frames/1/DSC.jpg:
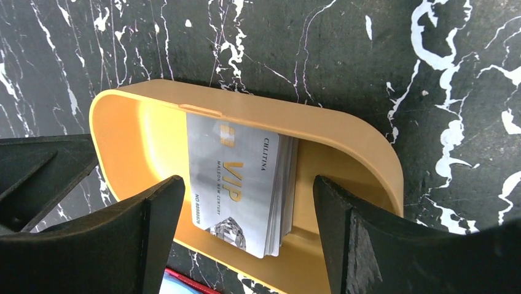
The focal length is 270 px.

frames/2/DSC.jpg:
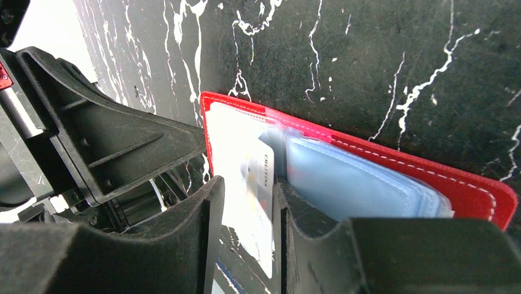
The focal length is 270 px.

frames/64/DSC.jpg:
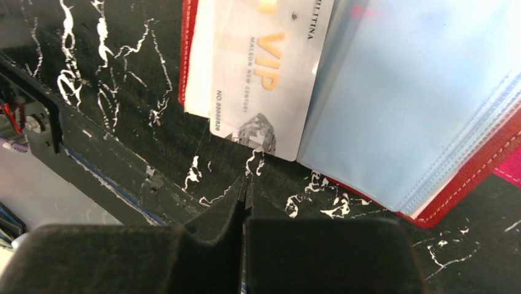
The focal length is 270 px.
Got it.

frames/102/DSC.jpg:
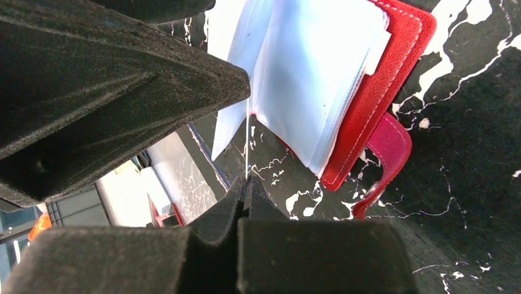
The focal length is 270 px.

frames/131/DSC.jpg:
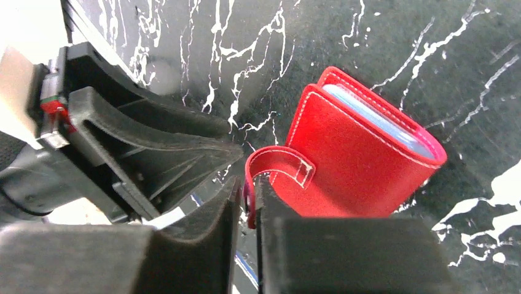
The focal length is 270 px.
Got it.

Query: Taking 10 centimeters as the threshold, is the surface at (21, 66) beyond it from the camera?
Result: yep
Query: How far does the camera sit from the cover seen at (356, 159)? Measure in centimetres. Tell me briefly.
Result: 13.3 centimeters, roughly.
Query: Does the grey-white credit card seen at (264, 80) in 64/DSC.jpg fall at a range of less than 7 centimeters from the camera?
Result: nope
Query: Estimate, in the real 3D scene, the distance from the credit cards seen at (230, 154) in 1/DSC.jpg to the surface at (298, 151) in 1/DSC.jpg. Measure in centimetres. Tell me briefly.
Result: approx 3.9 centimeters
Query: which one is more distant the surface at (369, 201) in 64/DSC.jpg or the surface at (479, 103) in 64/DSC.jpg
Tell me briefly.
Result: The surface at (369, 201) in 64/DSC.jpg is farther.
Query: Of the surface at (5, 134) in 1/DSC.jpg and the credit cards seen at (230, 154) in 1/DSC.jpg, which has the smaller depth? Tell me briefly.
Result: Should be the credit cards seen at (230, 154) in 1/DSC.jpg.
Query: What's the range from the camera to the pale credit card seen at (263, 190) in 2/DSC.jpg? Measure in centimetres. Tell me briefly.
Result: I'd estimate 14.3 centimeters.
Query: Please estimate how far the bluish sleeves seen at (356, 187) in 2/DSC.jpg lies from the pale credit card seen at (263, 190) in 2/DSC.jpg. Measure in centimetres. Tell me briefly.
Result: About 5.6 centimeters.
